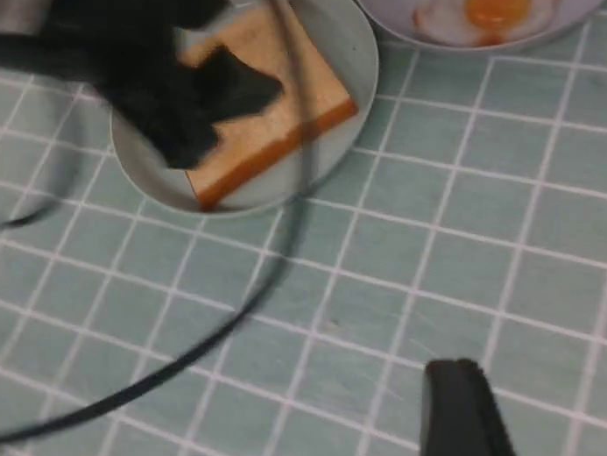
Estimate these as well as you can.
pixel column 52, row 125 distance to camera: 23.5 in
measured depth of pixel column 382, row 113: 20.0 in
farther from viewpoint pixel column 211, row 224 vs pixel column 561, row 393: pixel column 211, row 224
pixel column 211, row 224 ↔ pixel column 52, row 125 distance: 6.8 in
